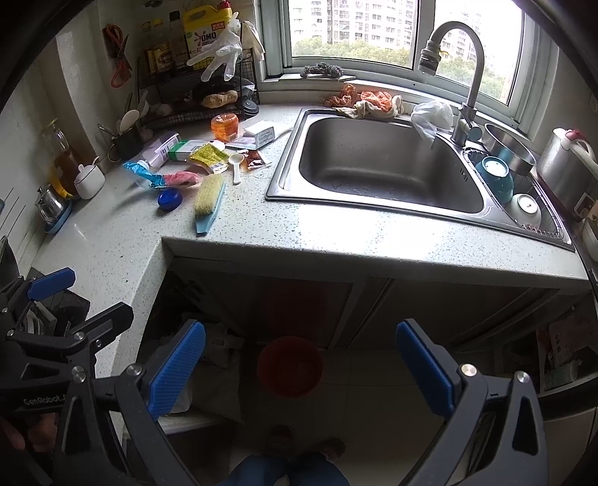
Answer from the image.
### The spot at pixel <195, 276> and the spot at pixel <341, 138>: distance, in cm?
52.5

### Which of these is closer to the viewer: the spot at pixel <270, 280> or the spot at pixel <458, 318>?
spot at pixel <270, 280>

### depth from camera for the spot at pixel <341, 138>
I need it in cm.
58.3

